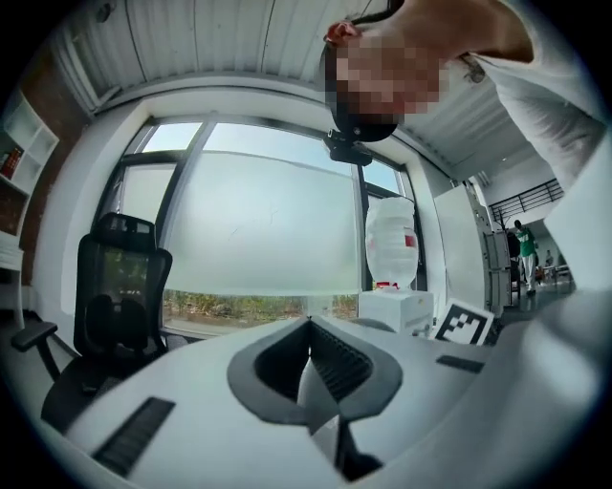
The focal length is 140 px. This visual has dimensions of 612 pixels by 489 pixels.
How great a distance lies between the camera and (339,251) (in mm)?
1259

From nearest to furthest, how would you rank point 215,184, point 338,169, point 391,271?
point 391,271 → point 215,184 → point 338,169

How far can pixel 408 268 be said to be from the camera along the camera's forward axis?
60.6 cm

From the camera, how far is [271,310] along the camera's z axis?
1052mm

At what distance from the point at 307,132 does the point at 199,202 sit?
1.365 metres

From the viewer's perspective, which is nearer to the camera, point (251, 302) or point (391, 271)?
point (391, 271)

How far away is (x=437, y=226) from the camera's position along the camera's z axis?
1.283 m

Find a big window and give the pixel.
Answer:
(257, 229)

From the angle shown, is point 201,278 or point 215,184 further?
point 215,184

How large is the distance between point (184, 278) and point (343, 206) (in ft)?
4.958

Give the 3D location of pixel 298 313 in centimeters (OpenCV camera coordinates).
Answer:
(-4.3, 53.3, 109.3)

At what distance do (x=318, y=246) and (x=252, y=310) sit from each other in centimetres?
73.9

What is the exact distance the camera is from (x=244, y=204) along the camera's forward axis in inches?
43.76

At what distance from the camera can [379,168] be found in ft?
5.382

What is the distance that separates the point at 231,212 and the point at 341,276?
1.068 m

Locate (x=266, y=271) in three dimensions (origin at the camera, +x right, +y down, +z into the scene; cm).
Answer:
(-28.9, 18.8, 107.3)

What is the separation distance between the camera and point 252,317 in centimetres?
101.3

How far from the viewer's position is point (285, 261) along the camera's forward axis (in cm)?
112.4
